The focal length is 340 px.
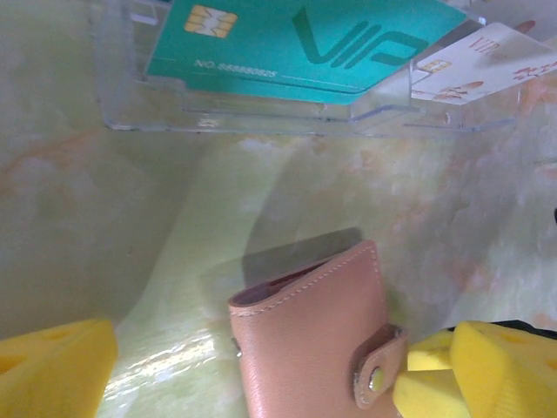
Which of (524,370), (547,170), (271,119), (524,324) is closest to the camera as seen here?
(524,370)

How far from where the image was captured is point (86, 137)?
92mm

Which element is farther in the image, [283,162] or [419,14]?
[283,162]

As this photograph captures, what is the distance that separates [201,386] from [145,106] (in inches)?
3.65

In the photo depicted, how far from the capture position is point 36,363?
6.7cm

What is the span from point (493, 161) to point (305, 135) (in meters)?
0.173

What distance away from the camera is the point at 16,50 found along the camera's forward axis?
8.3cm

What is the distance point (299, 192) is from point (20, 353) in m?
0.098

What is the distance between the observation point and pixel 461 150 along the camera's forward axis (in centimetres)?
21.2

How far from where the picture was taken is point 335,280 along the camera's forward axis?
13.1 centimetres

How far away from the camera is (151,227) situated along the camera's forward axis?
4.08 inches

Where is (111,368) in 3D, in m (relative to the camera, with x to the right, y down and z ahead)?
(-0.046, 0.044, 0.093)

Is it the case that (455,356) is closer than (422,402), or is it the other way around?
(455,356)

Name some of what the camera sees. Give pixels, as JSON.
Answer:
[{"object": "clear tray", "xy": [261, 117]}]

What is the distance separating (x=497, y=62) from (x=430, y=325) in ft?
0.466

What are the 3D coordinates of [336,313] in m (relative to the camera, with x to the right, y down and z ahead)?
(0.022, 0.040, 0.130)

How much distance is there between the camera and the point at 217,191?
11.6 centimetres

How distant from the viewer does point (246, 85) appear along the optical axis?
0.365ft
